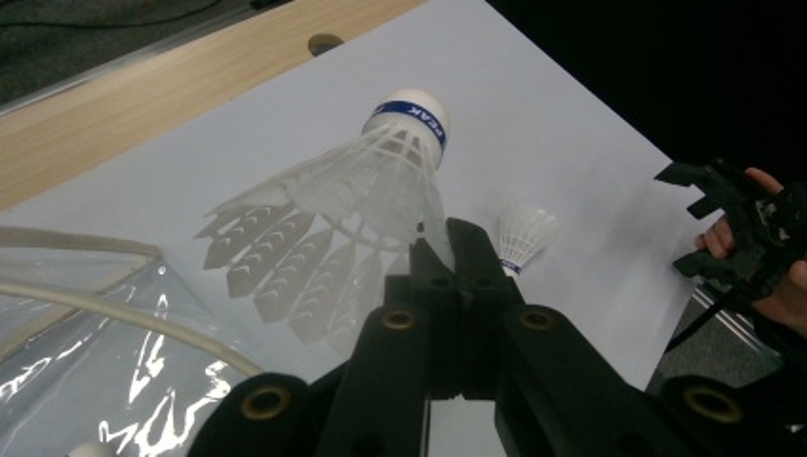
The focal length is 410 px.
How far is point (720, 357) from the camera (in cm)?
139.2
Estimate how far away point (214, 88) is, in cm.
43.8
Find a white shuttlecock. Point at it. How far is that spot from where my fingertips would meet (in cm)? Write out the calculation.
Where the fingertips would meet: pixel (441, 252), depth ≈ 11.2 cm
White shuttlecock: pixel (528, 223), depth ≈ 39.4 cm
Ahead = object depth - fingertip depth = 39.4 - 11.2 = 28.2 cm
Right of the fingertips ≈ 11.0 cm
Down from the fingertips ≈ -1.0 cm
Straight-line distance = √(ahead² + right² + down²) = √(28.2² + 11.0² + (-1.0)²) = 30.3 cm
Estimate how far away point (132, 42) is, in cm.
117.1
